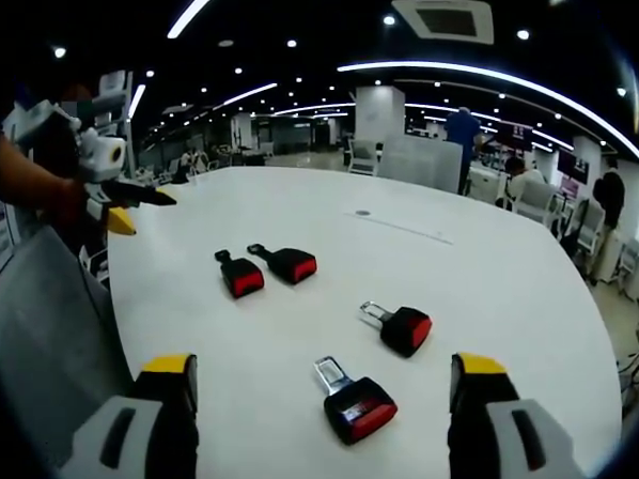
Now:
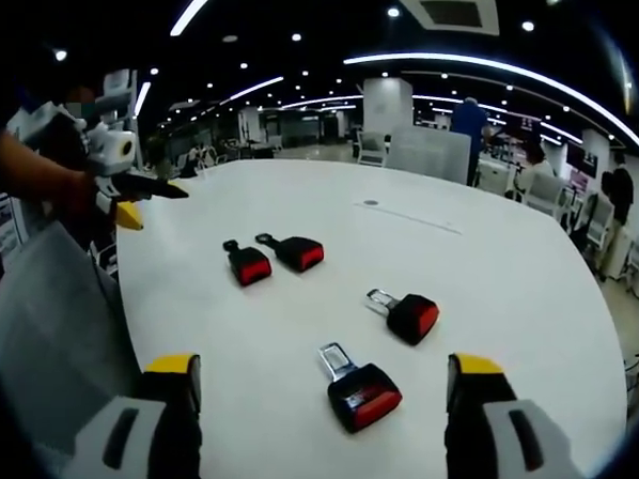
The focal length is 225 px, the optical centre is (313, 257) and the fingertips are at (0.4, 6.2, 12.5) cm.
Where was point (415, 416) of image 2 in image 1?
[410, 427]
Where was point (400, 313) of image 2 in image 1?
[393, 326]
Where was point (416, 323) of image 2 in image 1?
[409, 336]
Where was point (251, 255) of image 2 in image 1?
[243, 266]
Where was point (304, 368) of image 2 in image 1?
[298, 382]
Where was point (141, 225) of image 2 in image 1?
[134, 230]
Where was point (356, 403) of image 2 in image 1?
[353, 416]
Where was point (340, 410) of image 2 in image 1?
[336, 422]
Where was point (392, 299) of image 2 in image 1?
[386, 312]
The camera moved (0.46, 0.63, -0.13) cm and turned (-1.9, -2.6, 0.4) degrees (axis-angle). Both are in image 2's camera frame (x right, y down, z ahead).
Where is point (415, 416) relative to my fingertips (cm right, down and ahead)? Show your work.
Same point in image 1: (410, 427)
Lens distortion: too large to triangulate
Estimated depth ≈ 14.1 cm
Right of the camera ≈ 8.6 cm
Down from the camera ≈ 13.5 cm
Offset = (right, down, depth) − fingertips = (8.6, 13.5, 14.1) − (0.4, 6.2, 12.5) = (8.2, 7.3, 1.6) cm
If I closed now, would that point be between the fingertips? no
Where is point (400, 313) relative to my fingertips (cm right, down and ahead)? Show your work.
Same point in image 1: (393, 326)
Lens distortion: small
Without the rotation = (393, 326) rotated by (1.9, 2.6, -0.4) degrees = (404, 318)
Disparity in y = 318 − 313 = 5 px, too small to triangulate
Estimated depth ≈ 21.2 cm
Right of the camera ≈ 8.8 cm
Down from the camera ≈ 5.7 cm
Offset = (right, down, depth) − fingertips = (8.8, 5.7, 21.2) − (0.4, 6.2, 12.5) = (8.4, -0.5, 8.7) cm
If I closed now, would that point be between the fingertips? no
